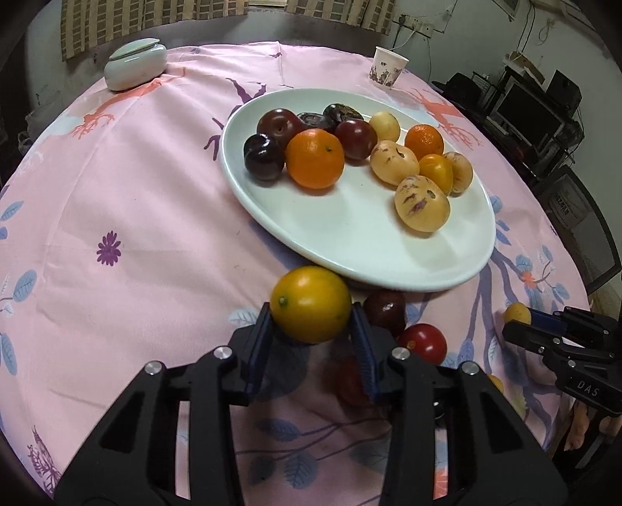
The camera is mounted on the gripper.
The camera sees the spot at (464, 224) at a depth of 19.2 centimetres.
The image puts the spot at (379, 353) at a depth of 8.0 centimetres.
The depth of the spot at (134, 106) is 22.9 centimetres.
How much farther the spot at (420, 263) is than the spot at (260, 334) from the camera: 6.9 centimetres.
Measured in 3D, the distance from the spot at (232, 273) to the spot at (260, 334) is 5.5 centimetres.
The spot at (420, 263) and the spot at (181, 199) sit about 18.3 centimetres from each other.
Between the spot at (232, 273) and the spot at (181, 199), the more distant from the lens is the spot at (181, 199).
